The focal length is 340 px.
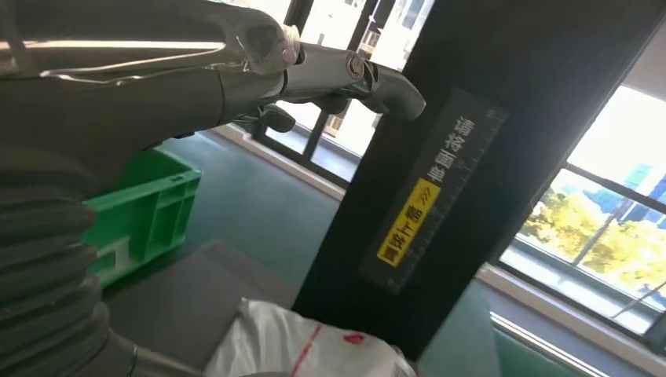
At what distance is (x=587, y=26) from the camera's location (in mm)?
270

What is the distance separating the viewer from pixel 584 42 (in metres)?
0.272

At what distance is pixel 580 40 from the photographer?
0.273 m

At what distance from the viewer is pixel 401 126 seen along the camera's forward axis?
327 mm
